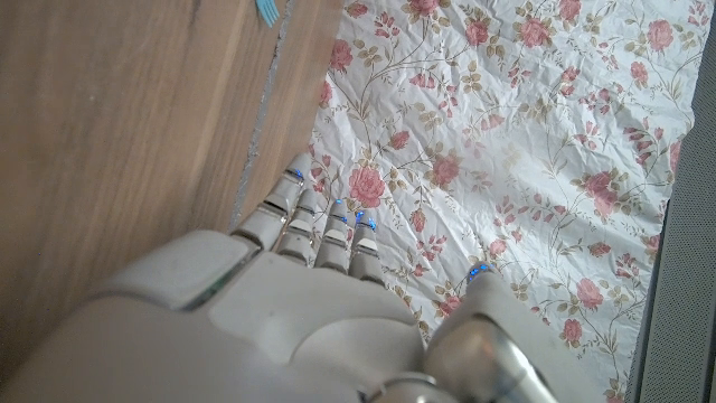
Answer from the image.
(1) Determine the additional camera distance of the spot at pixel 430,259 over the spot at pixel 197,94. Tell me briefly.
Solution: I'd say 15 inches.
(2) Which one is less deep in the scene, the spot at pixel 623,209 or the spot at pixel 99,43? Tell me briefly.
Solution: The spot at pixel 99,43, I think.
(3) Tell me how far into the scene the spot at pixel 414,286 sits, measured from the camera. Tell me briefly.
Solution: Estimated at 21 inches.
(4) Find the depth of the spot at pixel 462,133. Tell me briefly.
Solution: I'd say 21 inches.
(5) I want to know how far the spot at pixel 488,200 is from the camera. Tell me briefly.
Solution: Approximately 22 inches.
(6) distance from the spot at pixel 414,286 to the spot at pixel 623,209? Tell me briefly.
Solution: Somewhere around 20 inches.
